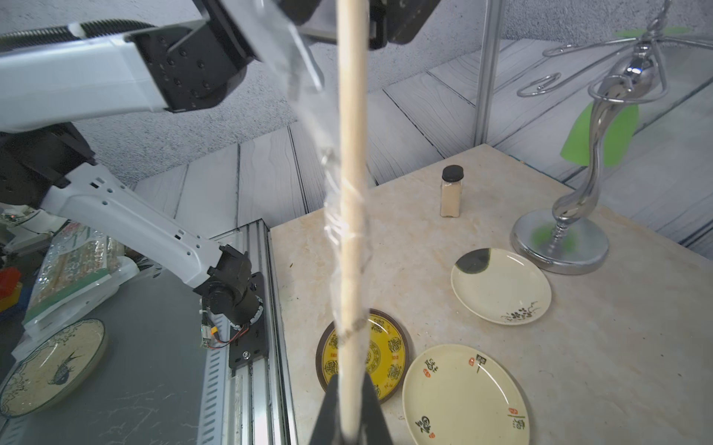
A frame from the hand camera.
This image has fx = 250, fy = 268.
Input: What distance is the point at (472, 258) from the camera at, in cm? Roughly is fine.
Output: It's 48 centimeters away.
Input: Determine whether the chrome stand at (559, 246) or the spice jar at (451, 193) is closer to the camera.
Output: Going with the chrome stand.
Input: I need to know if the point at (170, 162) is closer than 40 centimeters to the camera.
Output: no
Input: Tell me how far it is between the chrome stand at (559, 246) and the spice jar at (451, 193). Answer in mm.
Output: Estimated: 209 millimeters.
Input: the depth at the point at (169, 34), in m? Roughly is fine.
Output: 0.20 meters.
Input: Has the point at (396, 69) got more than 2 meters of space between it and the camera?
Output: no
